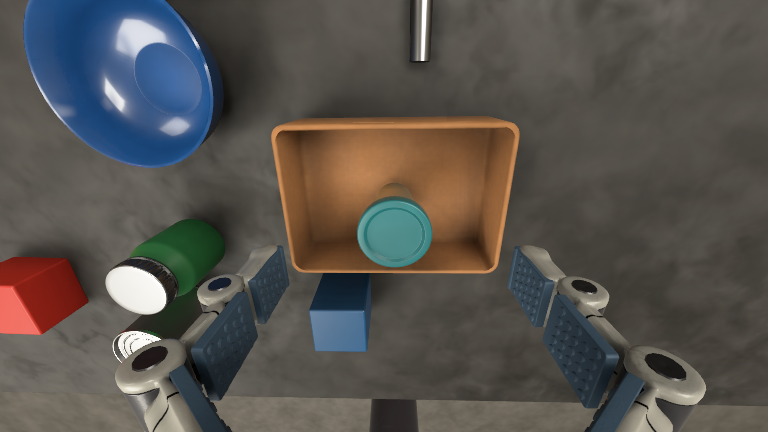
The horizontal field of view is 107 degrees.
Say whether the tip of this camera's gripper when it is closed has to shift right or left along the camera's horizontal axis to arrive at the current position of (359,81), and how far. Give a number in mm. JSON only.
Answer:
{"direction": "left", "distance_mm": 26}

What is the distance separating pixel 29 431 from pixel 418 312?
314.2 centimetres

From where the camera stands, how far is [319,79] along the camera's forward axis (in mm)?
232

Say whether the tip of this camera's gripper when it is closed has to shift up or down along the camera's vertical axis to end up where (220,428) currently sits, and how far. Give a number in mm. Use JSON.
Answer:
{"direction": "down", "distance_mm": 22}

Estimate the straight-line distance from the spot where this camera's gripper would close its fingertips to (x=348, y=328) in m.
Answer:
0.15

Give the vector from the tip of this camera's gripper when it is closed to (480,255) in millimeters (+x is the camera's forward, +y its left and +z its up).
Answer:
(117, -80, -12)

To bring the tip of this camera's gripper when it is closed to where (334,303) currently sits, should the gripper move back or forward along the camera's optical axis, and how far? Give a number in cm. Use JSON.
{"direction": "forward", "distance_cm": 12.1}

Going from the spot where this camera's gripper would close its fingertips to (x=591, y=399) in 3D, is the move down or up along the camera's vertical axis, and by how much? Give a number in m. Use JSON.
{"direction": "down", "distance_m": 0.030}

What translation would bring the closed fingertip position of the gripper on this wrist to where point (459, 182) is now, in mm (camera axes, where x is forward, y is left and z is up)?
(121, -62, 54)

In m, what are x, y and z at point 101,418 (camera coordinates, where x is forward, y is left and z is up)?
(1.817, 1.789, -1.283)

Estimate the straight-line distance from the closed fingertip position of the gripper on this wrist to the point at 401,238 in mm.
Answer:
63

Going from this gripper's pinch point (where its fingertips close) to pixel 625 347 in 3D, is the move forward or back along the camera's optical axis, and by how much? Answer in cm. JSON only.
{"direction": "back", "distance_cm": 5.7}

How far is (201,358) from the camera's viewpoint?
8.1 centimetres

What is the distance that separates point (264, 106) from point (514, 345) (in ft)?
1.21

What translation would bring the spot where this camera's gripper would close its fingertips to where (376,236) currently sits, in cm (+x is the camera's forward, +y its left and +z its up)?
(6.3, 1.1, 0.9)

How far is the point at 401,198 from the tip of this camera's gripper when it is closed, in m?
0.07

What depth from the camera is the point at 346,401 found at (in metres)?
1.68

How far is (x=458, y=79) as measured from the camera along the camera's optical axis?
0.23 m

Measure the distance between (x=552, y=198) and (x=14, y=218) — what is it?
533 mm

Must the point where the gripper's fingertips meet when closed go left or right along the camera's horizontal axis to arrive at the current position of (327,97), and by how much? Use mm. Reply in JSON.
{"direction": "left", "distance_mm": 53}
